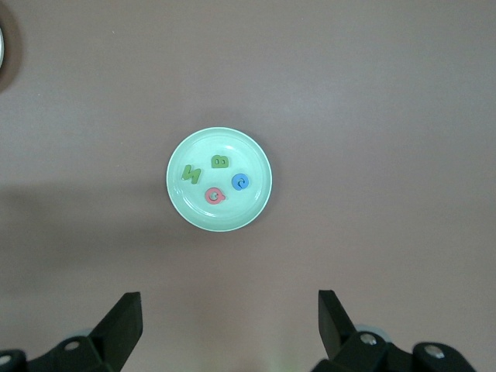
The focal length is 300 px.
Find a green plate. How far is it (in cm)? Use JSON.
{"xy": [219, 174], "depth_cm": 58.3}
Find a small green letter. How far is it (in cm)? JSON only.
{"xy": [188, 174], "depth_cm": 57.8}
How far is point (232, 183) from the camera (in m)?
0.582
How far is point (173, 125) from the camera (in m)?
0.571
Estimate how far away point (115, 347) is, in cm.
11.9
